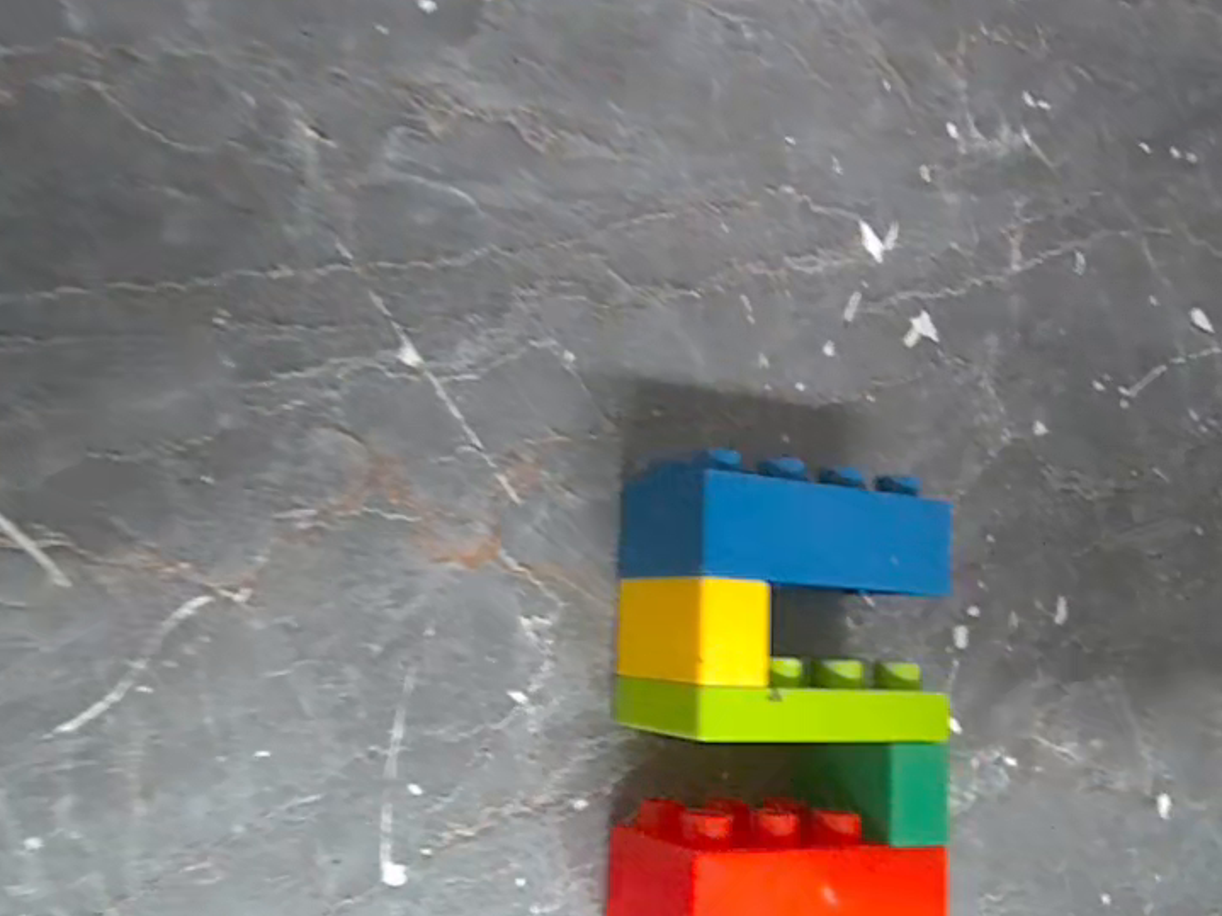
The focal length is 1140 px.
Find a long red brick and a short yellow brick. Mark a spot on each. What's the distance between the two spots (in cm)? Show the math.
Long red brick: pixel (777, 901), depth ≈ 21.6 cm
Short yellow brick: pixel (690, 627), depth ≈ 21.7 cm
Offset across the image ≈ 5.1 cm
Depth offset = 21.7 - 21.6 = 0.1 cm
Straight-line distance = sqrt(offset across the image^2 + depth offset^2) = sqrt(5.1^2 + 0.1^2) = 5.1 cm
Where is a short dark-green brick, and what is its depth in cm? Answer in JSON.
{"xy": [896, 787], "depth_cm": 23.0}
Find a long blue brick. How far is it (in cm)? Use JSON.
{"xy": [784, 534], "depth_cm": 22.3}
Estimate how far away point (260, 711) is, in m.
0.209
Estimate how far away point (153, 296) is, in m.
0.206
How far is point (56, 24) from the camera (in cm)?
20.3
